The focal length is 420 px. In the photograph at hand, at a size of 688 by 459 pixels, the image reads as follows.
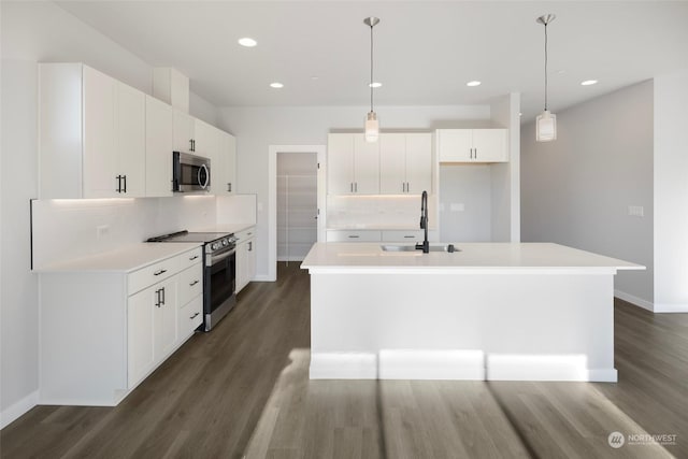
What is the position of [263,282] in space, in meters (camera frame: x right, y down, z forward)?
(-1.22, 0.80, 6.32)

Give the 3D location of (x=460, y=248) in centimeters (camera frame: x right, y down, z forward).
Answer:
(100, 17, 358)

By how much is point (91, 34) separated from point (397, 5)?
7.86 feet

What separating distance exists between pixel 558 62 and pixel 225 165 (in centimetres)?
414

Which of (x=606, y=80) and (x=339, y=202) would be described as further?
(x=339, y=202)

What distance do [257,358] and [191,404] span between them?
81 centimetres

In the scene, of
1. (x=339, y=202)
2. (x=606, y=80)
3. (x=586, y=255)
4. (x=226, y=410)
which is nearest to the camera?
(x=226, y=410)

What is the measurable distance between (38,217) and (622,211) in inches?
233

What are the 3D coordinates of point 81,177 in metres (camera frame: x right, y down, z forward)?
(-1.69, -0.33, 2.68)

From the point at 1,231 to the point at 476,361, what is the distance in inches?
123

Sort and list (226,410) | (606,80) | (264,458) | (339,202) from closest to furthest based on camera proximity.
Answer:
1. (264,458)
2. (226,410)
3. (606,80)
4. (339,202)

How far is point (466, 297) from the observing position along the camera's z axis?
3.01m

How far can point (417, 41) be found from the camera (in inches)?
140

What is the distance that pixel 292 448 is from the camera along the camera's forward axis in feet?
7.09

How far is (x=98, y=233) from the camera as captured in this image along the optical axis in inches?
131

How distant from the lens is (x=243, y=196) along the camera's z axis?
6.33m

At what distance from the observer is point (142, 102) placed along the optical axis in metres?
3.41

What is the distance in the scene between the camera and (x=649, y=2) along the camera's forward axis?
286 centimetres

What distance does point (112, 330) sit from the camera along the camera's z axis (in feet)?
8.59

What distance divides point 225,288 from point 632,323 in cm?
428

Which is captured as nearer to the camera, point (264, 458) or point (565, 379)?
point (264, 458)

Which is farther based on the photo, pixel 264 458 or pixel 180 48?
pixel 180 48

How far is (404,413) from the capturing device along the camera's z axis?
2521mm
